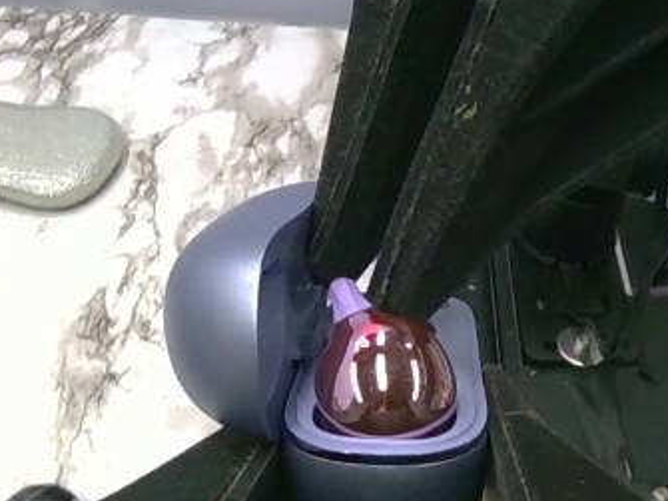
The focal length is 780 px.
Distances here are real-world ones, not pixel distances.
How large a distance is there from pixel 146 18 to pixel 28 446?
1.305 feet

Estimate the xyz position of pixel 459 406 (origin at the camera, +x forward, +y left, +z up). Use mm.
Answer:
(103, -17, -21)

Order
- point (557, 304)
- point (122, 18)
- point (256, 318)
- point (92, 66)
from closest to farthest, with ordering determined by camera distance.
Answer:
1. point (256, 318)
2. point (557, 304)
3. point (92, 66)
4. point (122, 18)

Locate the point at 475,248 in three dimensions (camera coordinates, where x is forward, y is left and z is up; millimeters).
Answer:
(113, -21, 0)

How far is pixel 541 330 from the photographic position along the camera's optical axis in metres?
0.452

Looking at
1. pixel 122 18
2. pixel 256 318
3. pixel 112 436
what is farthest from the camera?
pixel 122 18

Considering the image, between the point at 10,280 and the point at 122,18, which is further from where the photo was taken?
the point at 122,18

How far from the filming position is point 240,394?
0.096m

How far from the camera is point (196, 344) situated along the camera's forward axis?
9.8 cm

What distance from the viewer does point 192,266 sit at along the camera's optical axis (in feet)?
0.332

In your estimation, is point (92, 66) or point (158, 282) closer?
point (158, 282)

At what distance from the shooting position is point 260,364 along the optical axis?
9.4cm

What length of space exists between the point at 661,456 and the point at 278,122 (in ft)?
1.165

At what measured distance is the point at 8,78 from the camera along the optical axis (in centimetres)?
62.4

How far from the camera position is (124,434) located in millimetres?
418

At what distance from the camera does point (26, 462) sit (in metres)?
0.408

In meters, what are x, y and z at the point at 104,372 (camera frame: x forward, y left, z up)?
(0.444, 0.125, -0.067)

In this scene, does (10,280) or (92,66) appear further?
(92,66)

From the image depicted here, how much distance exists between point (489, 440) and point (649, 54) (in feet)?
0.227

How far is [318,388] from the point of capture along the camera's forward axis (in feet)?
0.339

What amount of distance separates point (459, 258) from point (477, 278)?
0.394m

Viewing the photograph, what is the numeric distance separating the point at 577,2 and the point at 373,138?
0.036 metres

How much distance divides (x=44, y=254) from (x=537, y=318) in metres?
0.304
